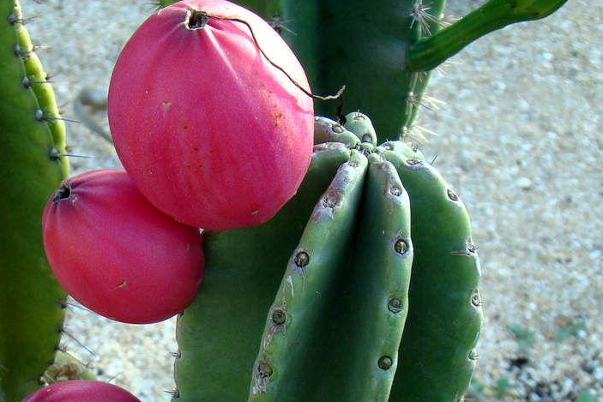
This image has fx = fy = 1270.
Grasp planning: width of the pink cactus fruit at x=212, y=114? Measure in m. A rough figure will do.
Answer:
0.05
So how far away from us is the pink cactus fruit at x=212, y=114 in this picture? Measure in m. A rough figure will do.
Answer:
0.34
